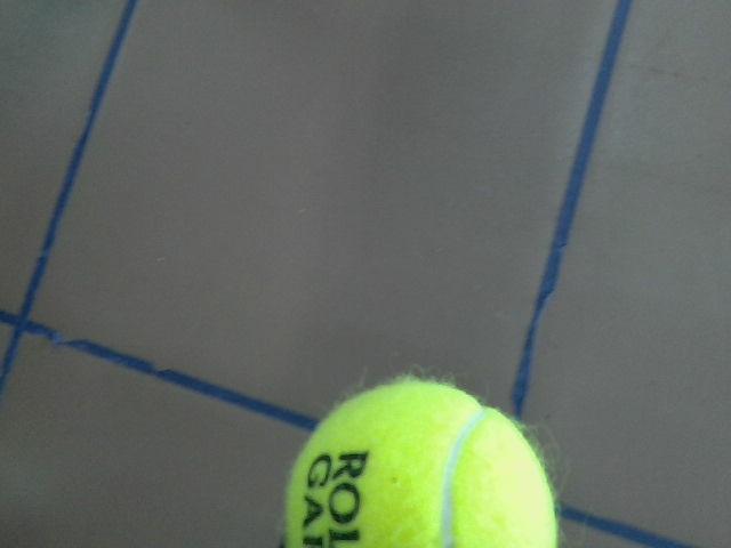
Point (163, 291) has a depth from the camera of 42.3 centimetres.
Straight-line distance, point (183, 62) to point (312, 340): 26.5 centimetres.
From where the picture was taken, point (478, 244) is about 38.9 centimetres away.
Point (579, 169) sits 38.5 centimetres from the camera.
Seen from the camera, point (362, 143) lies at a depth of 41.5 centimetres.
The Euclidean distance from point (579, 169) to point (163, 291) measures 33.2 centimetres.
